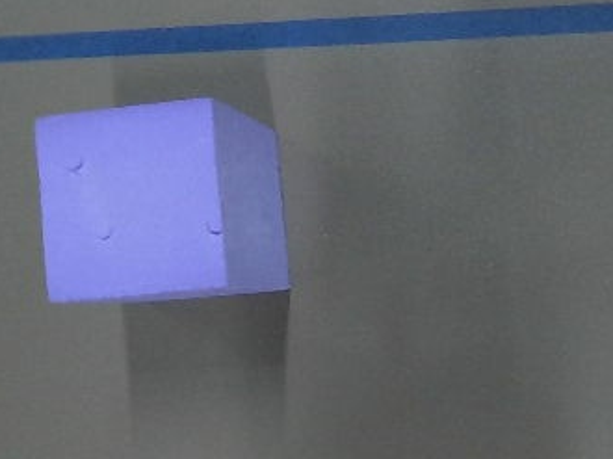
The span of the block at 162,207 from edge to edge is 81 mm.
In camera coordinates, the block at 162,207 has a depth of 271 mm.
